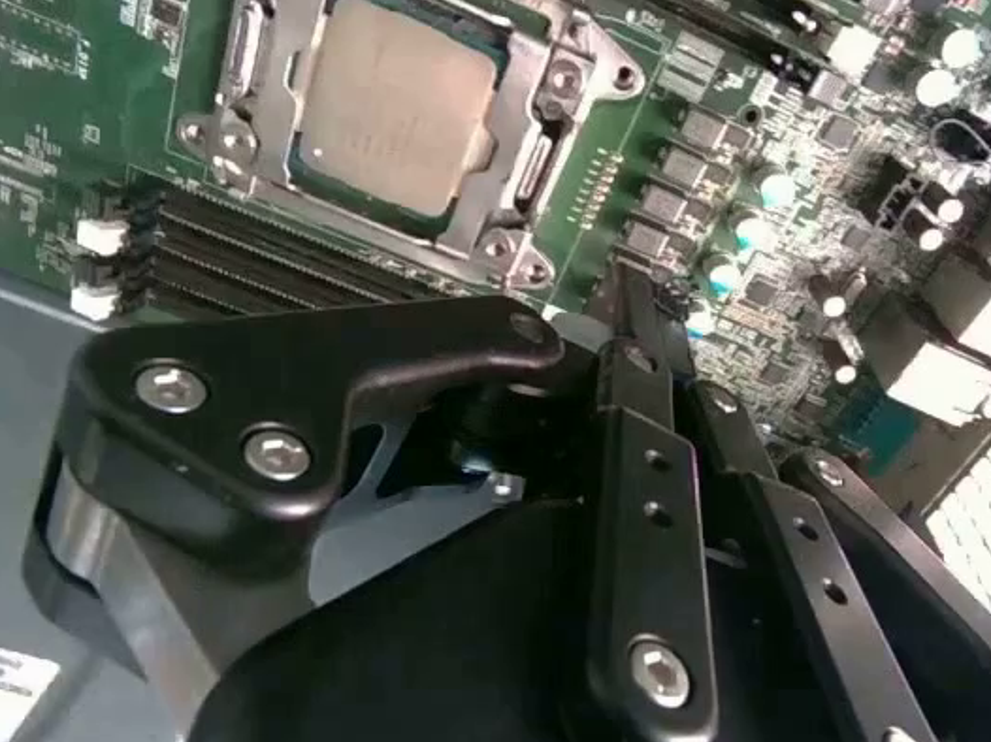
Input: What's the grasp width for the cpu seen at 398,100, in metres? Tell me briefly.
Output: Just about 0.044 metres.
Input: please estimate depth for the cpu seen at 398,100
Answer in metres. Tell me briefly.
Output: Its depth is about 0.176 metres.
